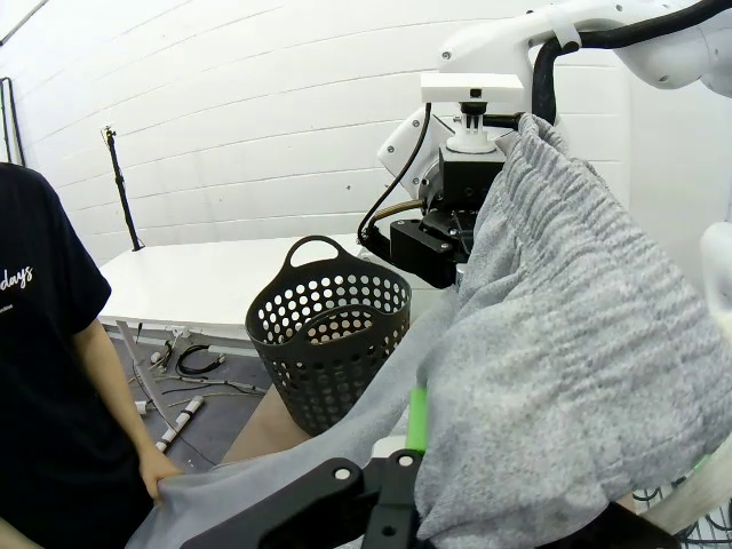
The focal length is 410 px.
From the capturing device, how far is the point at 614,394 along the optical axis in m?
0.071

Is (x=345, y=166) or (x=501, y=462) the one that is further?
(x=345, y=166)

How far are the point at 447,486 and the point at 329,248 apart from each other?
1235mm

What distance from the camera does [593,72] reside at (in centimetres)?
137.7

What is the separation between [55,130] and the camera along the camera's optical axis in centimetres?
196.9

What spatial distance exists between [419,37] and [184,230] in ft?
5.006

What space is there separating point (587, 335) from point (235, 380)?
2.191m

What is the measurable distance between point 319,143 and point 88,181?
154.3 centimetres

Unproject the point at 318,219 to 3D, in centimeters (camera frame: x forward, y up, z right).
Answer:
(185.7, 28.0, -21.2)

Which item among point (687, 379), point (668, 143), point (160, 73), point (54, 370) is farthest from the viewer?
point (160, 73)

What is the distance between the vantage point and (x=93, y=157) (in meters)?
2.000

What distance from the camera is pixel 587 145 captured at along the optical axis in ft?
5.001

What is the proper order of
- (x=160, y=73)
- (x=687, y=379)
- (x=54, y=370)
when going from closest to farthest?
(x=687, y=379)
(x=54, y=370)
(x=160, y=73)

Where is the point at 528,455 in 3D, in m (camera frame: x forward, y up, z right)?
(0.070, -0.034, 0.032)

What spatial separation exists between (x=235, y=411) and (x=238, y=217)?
3.126 ft

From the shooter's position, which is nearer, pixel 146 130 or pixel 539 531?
pixel 539 531

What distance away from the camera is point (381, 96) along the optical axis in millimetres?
1596

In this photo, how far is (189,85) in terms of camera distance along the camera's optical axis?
171.6 cm

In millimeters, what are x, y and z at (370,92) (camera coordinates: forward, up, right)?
(1597, 784, 21)

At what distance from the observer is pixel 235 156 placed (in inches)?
72.02

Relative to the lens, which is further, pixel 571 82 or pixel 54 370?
pixel 571 82

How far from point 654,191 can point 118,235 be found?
2862 millimetres

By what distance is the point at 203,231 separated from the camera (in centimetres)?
205.4
